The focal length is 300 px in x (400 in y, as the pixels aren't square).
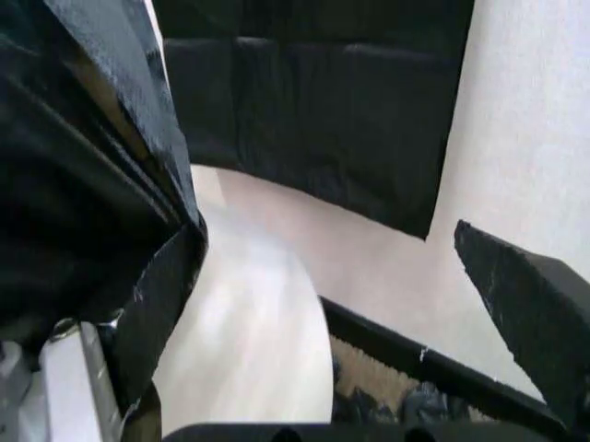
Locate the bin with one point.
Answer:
(248,322)

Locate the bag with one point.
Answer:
(82, 166)

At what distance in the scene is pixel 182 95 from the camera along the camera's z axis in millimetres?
349

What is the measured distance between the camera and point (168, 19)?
0.312 meters

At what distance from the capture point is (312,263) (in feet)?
1.337

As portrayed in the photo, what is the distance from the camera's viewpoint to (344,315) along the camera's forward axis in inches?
16.56

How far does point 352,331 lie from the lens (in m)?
0.426

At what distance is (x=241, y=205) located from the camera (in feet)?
1.437
